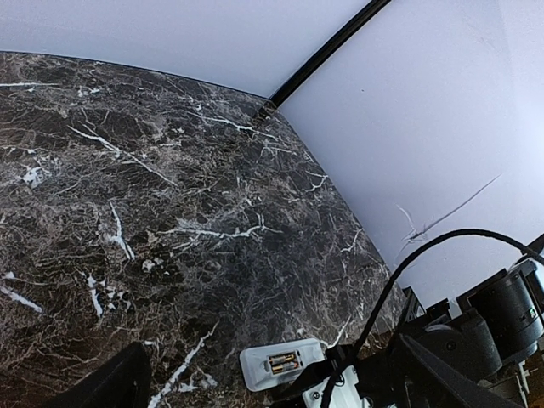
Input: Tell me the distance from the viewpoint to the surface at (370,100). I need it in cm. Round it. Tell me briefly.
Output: Measured from the camera, the surface at (370,100) is 78 cm away.
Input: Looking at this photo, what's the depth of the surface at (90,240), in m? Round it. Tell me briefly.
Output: From where the picture was taken, the surface at (90,240) is about 0.25 m away.
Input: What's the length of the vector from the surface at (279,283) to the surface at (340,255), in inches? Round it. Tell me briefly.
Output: Between the surface at (279,283) and the surface at (340,255), the distance is 9 in.
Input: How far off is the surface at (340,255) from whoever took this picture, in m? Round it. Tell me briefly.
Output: Measured from the camera, the surface at (340,255) is 0.58 m away.
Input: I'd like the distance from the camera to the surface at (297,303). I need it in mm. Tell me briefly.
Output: The surface at (297,303) lies at roughly 411 mm from the camera.
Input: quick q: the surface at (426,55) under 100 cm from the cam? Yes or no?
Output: Yes
